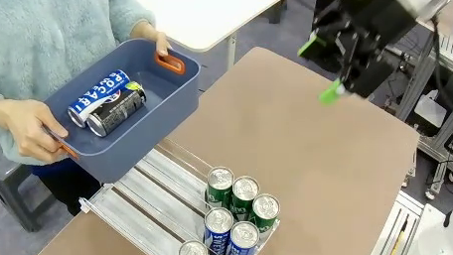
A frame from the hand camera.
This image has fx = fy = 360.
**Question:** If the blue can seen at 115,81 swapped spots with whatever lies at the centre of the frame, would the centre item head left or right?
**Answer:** Left.

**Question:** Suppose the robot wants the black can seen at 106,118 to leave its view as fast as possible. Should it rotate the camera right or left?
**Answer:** Right.

